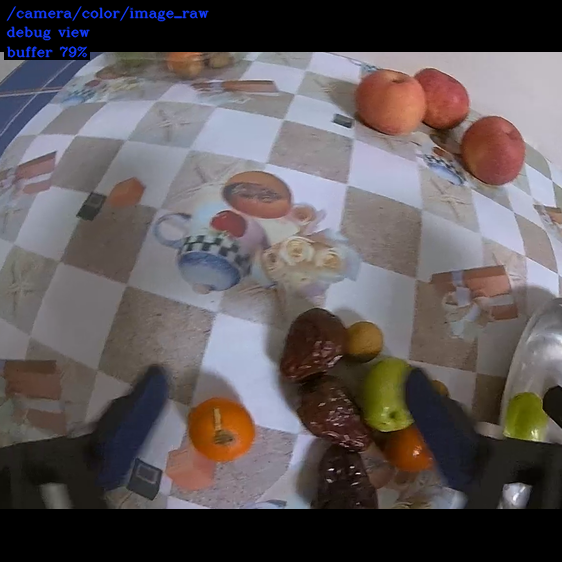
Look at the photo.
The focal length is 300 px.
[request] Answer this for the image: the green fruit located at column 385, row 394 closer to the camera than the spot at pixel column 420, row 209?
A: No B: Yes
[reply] B
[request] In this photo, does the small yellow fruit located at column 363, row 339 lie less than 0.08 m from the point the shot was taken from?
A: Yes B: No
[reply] B
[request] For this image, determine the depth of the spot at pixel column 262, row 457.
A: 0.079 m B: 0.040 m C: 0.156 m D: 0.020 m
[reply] C
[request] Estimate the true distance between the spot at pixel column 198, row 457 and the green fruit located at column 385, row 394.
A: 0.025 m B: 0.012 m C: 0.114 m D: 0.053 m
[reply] C
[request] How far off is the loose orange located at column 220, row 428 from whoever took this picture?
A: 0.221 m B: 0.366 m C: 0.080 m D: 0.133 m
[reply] D
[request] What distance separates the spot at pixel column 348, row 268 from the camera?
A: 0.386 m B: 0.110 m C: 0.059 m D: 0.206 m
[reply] D
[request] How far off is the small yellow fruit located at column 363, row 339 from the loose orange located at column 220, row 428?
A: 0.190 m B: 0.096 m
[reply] B
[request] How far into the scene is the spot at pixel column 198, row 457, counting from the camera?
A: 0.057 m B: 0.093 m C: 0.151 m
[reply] C
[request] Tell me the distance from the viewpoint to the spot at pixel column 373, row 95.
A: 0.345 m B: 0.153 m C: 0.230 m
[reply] C
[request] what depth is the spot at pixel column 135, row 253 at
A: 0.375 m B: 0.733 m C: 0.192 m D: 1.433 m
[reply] C
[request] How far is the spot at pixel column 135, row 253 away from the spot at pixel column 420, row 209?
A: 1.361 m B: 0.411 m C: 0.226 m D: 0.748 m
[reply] C
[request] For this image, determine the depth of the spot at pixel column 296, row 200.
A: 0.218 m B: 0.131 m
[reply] A
